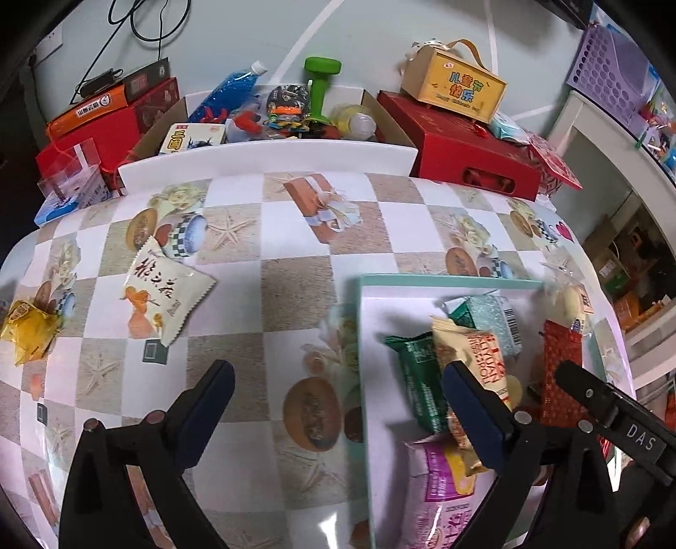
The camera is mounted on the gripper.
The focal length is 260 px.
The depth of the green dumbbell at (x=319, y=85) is 40.7 centimetres.
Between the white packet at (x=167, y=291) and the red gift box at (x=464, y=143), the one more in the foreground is the white packet.
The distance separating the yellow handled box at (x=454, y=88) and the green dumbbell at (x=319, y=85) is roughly 28.3 centimetres.
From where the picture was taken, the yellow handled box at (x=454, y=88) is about 37.8 centimetres away.
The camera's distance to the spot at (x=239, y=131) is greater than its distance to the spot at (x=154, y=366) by 21.2 centimetres.
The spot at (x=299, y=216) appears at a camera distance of 24.7 centimetres.
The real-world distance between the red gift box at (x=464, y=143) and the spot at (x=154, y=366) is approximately 51.4 centimetres.
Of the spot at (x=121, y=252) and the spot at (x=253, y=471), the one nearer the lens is the spot at (x=253, y=471).
